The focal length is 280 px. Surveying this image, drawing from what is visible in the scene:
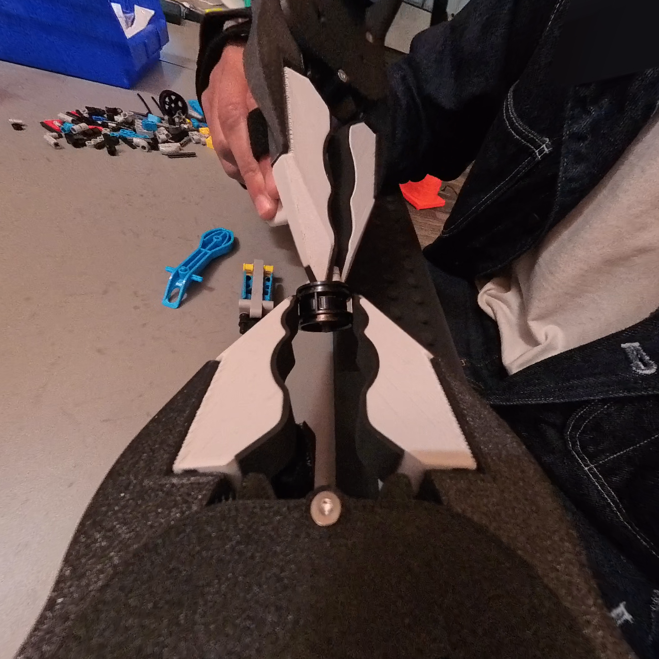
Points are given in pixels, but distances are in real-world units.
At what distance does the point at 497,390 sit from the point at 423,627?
0.820ft

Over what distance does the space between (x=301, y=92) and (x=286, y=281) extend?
0.138 m

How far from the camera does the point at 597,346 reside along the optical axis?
19.1 centimetres

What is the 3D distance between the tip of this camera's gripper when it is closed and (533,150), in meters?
0.250

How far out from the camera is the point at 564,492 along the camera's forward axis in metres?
0.233

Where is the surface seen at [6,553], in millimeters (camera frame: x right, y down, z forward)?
(-136, 94, 116)

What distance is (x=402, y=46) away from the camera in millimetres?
4727

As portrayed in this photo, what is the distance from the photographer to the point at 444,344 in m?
0.218

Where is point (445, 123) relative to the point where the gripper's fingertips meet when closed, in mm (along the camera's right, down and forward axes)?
(129, -214, 155)

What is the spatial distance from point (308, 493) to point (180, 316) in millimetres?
149

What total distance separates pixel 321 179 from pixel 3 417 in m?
0.204

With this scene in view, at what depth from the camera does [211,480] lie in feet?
0.196

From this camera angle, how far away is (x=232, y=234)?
257 mm

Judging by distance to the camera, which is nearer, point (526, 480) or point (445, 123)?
point (526, 480)

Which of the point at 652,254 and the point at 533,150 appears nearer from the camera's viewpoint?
the point at 652,254

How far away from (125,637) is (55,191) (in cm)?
34.7

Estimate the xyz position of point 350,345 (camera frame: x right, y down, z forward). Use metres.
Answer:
(0.016, 0.012, 0.201)

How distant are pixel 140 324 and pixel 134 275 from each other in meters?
0.050

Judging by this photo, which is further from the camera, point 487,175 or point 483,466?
point 487,175

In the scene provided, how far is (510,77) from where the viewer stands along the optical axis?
26.5 cm

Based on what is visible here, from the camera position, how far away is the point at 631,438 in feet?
0.614

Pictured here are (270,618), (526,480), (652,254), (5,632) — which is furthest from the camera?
(652,254)

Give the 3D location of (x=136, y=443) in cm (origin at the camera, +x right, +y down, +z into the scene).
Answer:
(-4.7, 2.8, 6.7)

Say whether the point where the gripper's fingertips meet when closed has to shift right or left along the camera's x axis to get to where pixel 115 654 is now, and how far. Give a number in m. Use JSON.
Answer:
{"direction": "left", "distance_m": 0.028}

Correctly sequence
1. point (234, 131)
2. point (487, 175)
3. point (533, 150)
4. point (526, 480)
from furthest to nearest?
1. point (487, 175)
2. point (533, 150)
3. point (234, 131)
4. point (526, 480)

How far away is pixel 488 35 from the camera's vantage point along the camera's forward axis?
254 mm

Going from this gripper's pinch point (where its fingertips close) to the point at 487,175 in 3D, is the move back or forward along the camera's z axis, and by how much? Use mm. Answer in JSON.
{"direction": "forward", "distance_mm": 141}
